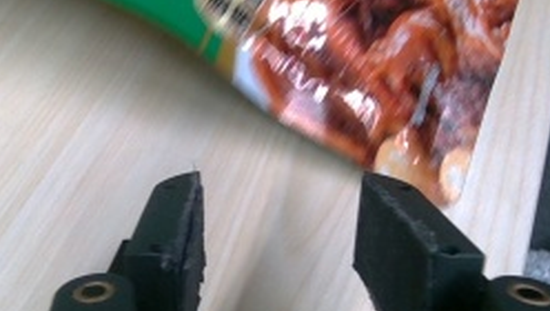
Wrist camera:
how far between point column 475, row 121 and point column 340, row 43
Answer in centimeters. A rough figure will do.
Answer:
I get 5 cm.
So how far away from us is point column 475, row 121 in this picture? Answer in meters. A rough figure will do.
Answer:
It's about 0.17 m away.
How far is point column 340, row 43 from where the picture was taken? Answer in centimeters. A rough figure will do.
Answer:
It's 17 cm away.
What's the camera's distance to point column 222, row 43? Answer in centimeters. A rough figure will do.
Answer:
Around 15 cm.
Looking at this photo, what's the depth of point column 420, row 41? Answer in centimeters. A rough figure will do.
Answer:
Approximately 17 cm.
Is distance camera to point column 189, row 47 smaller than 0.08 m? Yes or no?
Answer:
No.
